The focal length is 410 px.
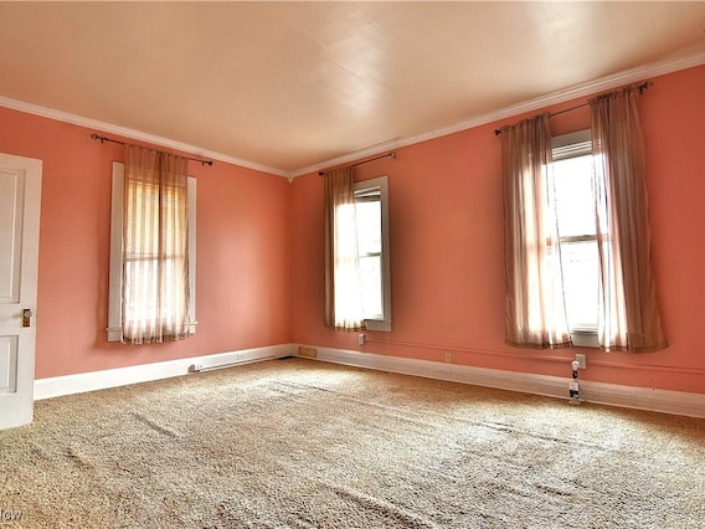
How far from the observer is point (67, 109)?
13.1 ft

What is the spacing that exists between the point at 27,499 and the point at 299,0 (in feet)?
10.0

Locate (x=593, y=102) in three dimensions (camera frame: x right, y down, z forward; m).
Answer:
(2.09, -1.40, 3.57)

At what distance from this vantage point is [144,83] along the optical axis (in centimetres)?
349

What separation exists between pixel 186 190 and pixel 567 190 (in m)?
4.15

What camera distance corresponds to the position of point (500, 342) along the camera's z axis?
13.5 ft

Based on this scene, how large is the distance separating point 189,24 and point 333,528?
9.97 ft

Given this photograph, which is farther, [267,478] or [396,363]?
[396,363]

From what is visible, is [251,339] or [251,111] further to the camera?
[251,339]

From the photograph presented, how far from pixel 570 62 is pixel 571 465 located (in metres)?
2.94

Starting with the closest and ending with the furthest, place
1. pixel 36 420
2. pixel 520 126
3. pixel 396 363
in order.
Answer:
pixel 36 420, pixel 520 126, pixel 396 363

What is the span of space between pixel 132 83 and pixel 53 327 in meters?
2.39

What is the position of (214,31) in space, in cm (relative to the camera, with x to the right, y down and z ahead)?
(-94, -159, 280)

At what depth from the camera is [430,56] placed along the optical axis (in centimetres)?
315

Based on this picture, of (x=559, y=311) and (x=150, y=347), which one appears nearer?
(x=559, y=311)

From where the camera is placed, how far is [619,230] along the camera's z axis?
3375mm

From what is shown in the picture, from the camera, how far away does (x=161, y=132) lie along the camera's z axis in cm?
462

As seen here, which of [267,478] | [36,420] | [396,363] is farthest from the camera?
[396,363]

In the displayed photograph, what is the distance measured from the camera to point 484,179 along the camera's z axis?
4309 millimetres

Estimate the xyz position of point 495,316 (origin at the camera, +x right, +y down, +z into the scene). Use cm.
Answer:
(145, 52, 417)

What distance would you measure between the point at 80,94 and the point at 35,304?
1.88 metres

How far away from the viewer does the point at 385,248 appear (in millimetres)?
5014

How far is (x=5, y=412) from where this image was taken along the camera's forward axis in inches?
120
